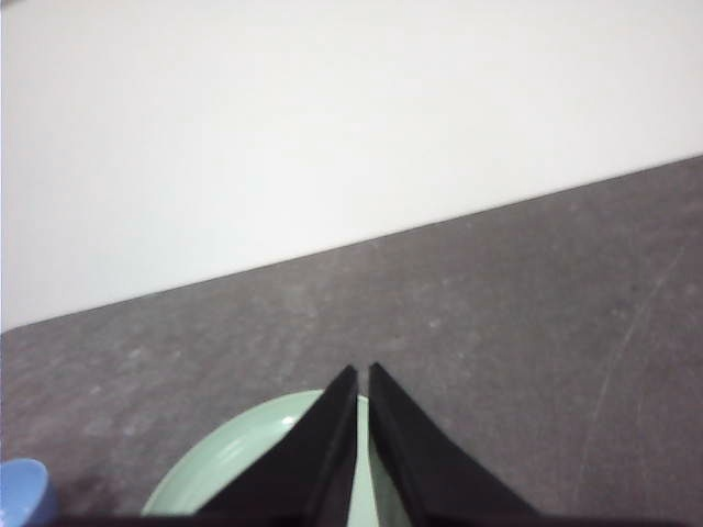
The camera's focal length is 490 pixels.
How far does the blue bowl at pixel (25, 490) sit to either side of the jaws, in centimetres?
left by 28 cm
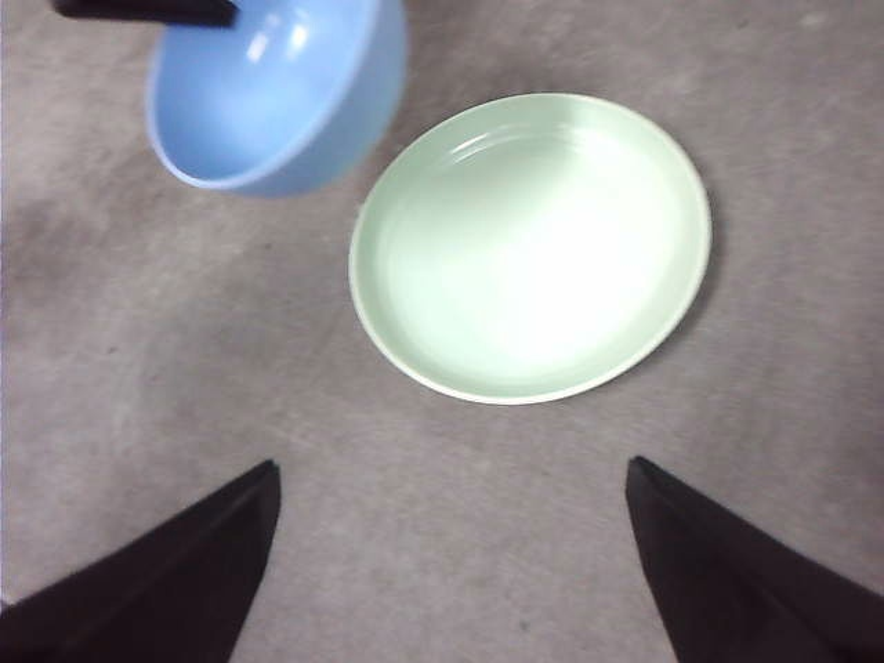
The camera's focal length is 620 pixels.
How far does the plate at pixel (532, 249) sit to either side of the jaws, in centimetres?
right by 5 cm
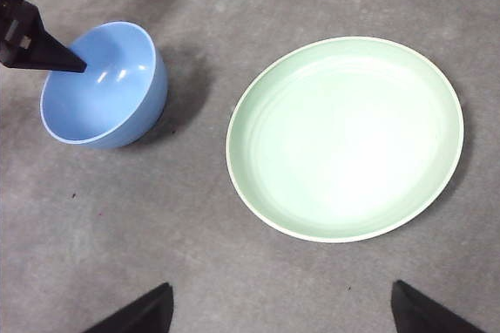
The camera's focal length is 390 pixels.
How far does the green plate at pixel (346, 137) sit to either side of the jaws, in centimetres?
right by 6 cm
